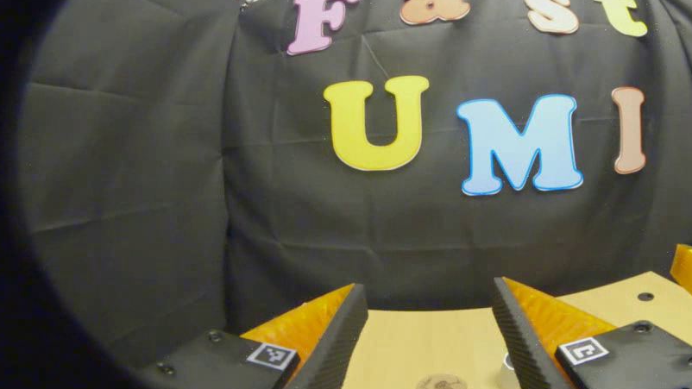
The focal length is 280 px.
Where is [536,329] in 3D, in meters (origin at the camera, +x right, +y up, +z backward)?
(0.069, -0.067, -0.080)

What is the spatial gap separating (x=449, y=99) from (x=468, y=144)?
0.161 meters

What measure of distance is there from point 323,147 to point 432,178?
1.208 ft

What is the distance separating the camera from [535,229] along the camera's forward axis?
665mm

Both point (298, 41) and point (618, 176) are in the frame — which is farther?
point (298, 41)

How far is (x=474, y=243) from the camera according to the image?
756 millimetres

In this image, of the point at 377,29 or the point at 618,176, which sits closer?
the point at 618,176

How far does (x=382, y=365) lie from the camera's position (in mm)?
536

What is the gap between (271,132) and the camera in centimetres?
93.8

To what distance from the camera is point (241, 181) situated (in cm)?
101.1

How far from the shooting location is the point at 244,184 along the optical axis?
1.007 meters

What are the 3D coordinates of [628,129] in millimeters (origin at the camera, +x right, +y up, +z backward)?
(808, 186, -462)

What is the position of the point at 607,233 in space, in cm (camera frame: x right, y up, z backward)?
(75.1, -17.5, -54.3)

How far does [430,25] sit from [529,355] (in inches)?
36.54

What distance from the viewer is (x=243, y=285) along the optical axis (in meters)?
1.098

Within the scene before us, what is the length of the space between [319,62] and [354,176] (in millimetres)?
459

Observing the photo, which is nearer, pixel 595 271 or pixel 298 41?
pixel 595 271

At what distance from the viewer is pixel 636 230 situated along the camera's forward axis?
49.8cm

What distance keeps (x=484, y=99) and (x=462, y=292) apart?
0.695 meters

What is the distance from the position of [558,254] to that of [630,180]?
35.2 centimetres

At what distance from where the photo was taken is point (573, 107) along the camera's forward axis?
548mm
